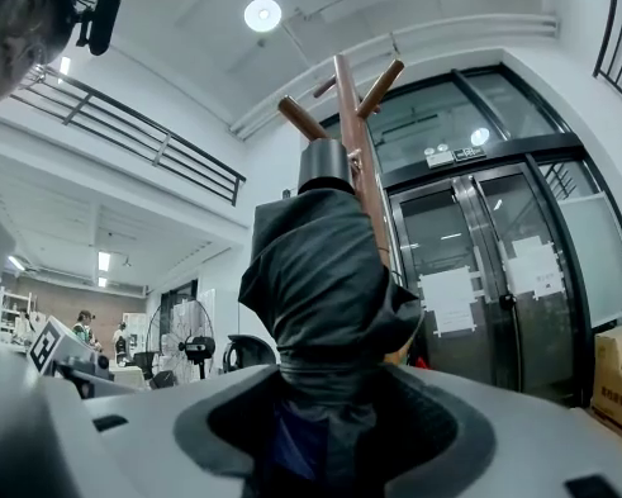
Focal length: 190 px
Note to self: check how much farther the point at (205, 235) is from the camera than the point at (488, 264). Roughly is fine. Close to 1.1 metres.
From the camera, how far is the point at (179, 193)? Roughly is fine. I'd say 2.0 metres.
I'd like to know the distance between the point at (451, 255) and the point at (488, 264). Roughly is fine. Roughly 0.3 metres in a straight line.
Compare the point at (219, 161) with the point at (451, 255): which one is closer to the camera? The point at (451, 255) is closer.
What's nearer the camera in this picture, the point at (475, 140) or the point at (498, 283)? The point at (498, 283) is closer.
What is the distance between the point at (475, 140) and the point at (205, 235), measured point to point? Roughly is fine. Looks like 3.5 metres.
